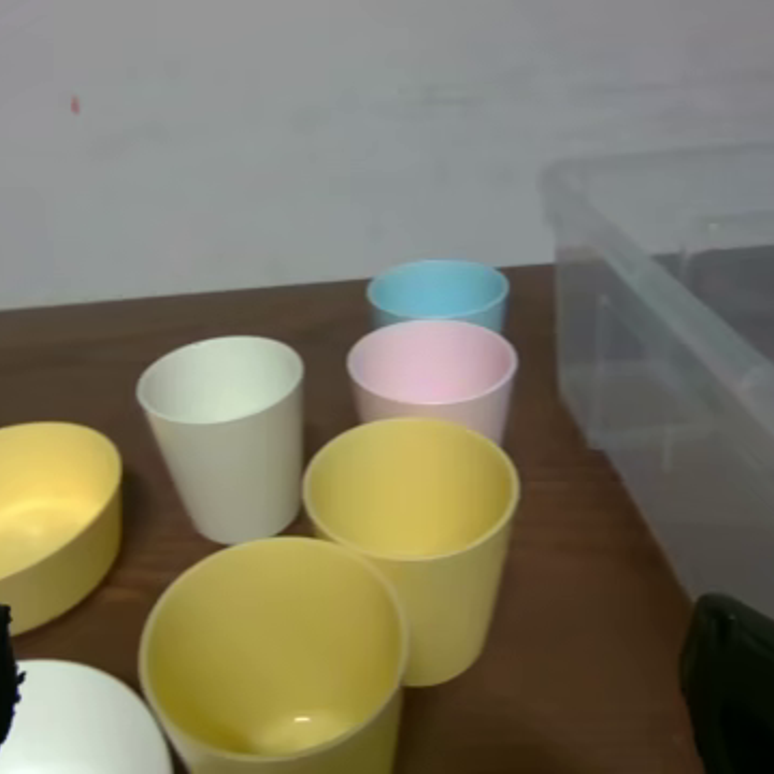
Which way should I push the yellow cup at x=274, y=633 to get it farther from the pink cup at x=431, y=366: left or right, from the camera's view? left
With y growing downward, would a filter keeping objects whose y is greater than the y of the pink cup at x=431, y=366 keep the yellow cup at x=274, y=633? yes
Which side of the yellow cup at x=274, y=633, left or right in the camera view, faces away from the pink cup at x=431, y=366? left
Suppose the white bowl at x=82, y=729 gets flicked horizontally so it crosses the whole picture before leaving. Does it go right or left? right
Which of the image's two halves, left or right, should you print if you want the part of the white bowl at x=82, y=729 out of the print? right
